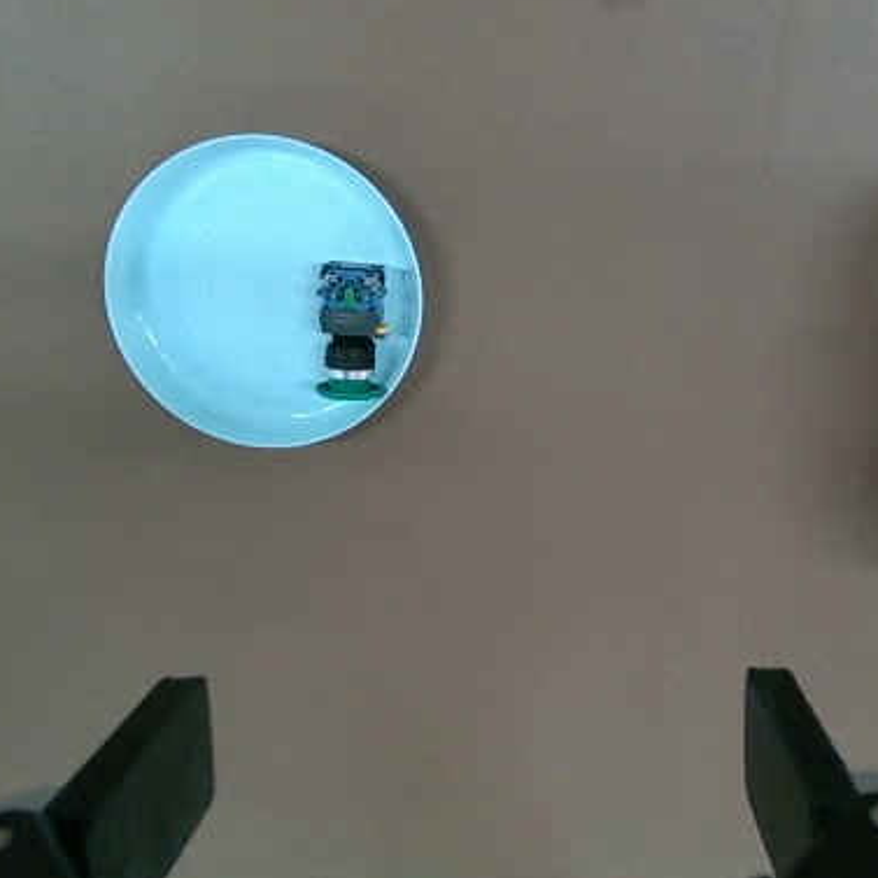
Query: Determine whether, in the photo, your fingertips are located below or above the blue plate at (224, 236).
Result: In the photo, the fingertips are below the blue plate at (224, 236).
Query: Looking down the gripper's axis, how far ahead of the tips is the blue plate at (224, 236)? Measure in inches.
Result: 14.7 in more.
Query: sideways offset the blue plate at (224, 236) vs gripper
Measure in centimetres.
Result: 17.6 cm left.
